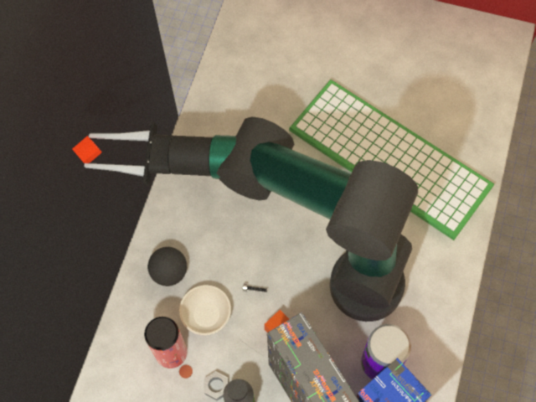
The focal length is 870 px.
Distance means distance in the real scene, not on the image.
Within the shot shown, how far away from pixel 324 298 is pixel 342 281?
0.447 feet

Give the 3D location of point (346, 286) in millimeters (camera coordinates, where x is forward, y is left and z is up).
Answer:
(1349, -122, -132)

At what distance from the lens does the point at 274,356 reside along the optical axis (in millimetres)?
1294

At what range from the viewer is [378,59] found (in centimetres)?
165.2

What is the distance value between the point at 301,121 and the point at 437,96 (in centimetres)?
26.3

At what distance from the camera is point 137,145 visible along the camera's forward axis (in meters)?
2.22

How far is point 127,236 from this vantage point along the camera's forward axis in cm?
235.7

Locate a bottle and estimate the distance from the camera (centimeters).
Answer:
(238, 391), 128.3 centimeters

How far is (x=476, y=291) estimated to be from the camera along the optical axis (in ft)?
4.82

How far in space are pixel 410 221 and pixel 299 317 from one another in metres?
0.37

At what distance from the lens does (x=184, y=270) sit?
1445 mm

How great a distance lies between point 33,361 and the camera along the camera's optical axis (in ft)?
6.20

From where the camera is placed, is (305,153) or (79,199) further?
(79,199)

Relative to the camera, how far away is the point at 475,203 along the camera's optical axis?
59.72 inches

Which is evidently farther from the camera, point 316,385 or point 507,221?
point 507,221

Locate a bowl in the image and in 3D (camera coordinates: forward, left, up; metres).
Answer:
(204,310), at (1.457, 0.106, -0.184)

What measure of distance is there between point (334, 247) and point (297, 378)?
13.69 inches

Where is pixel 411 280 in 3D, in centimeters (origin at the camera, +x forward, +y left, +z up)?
(147.8, -24.5, -13.5)

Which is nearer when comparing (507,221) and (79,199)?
(79,199)
